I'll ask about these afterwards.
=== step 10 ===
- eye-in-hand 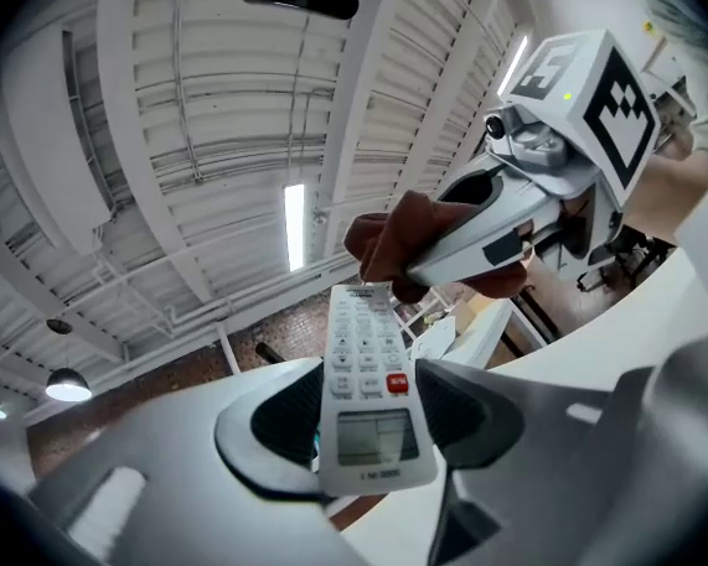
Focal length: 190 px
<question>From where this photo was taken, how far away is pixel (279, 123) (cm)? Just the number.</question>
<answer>136.4</answer>
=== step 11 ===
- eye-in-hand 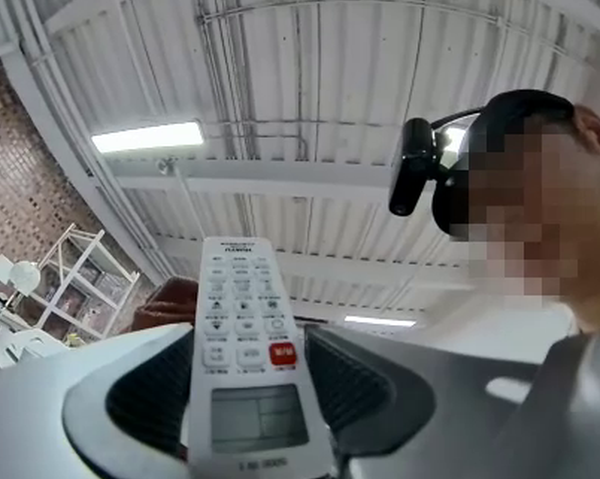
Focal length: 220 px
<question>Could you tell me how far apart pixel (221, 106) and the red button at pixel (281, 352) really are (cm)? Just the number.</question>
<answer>217.8</answer>
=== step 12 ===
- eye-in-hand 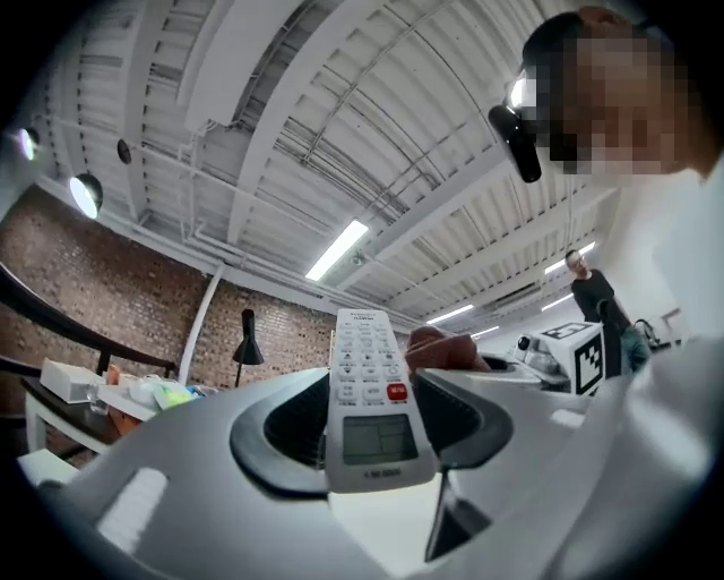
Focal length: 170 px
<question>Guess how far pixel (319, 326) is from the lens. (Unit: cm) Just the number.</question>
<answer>301.0</answer>
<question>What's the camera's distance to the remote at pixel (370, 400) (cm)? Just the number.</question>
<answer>8.0</answer>
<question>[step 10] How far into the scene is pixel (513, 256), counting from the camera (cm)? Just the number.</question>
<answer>8.8</answer>
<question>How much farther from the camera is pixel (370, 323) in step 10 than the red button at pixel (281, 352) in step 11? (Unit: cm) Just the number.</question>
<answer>2.1</answer>
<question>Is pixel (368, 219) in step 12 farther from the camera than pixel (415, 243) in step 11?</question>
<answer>No</answer>
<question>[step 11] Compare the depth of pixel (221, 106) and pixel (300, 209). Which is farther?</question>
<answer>pixel (300, 209)</answer>
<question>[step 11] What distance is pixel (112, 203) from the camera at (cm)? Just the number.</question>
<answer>232.6</answer>
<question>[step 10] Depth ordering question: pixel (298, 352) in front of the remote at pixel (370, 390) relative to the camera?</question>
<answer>No</answer>
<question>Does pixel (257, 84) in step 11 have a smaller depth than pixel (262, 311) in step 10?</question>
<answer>Yes</answer>
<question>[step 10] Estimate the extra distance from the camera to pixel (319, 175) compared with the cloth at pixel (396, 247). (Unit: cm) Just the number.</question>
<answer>196.8</answer>
